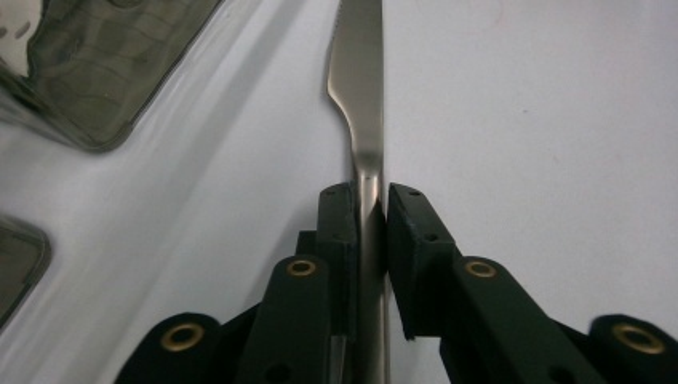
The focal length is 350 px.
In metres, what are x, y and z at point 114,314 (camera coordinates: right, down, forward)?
(-0.064, 0.035, 0.098)

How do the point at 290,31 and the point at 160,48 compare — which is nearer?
the point at 160,48

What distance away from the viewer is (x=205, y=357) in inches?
2.00

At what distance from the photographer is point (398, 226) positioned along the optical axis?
0.084m

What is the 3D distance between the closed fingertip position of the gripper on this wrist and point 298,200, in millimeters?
24

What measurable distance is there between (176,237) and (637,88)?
0.181m

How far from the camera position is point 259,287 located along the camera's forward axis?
0.102m

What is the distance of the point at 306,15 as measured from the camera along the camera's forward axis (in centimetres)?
14.4

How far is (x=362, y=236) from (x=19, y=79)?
0.091 metres

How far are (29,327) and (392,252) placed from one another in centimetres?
10.3

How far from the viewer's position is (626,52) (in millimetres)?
144

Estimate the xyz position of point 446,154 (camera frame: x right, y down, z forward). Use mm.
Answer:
(39, -13, 122)

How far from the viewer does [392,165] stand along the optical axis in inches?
4.41

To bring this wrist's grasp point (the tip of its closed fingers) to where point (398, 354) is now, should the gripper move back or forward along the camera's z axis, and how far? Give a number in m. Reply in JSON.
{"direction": "back", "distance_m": 0.028}

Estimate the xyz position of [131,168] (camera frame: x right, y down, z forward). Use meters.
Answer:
(-0.069, -0.007, 0.115)

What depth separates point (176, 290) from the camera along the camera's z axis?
101 millimetres

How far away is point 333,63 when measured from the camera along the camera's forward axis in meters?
0.118

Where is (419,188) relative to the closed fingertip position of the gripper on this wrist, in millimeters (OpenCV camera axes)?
(17, -8, 4)

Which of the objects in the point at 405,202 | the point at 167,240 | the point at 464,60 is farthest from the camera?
the point at 464,60

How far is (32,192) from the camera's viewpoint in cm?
11.1

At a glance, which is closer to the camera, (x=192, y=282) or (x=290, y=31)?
(x=192, y=282)

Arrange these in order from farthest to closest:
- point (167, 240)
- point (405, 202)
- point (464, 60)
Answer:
point (464, 60) > point (167, 240) > point (405, 202)

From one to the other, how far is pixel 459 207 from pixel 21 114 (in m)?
0.137

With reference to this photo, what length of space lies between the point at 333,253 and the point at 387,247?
0.076ft

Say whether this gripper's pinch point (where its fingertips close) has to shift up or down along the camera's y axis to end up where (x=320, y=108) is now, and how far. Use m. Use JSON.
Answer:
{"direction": "up", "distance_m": 0.037}

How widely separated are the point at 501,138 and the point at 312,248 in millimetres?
86

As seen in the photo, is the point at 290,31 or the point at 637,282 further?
the point at 290,31
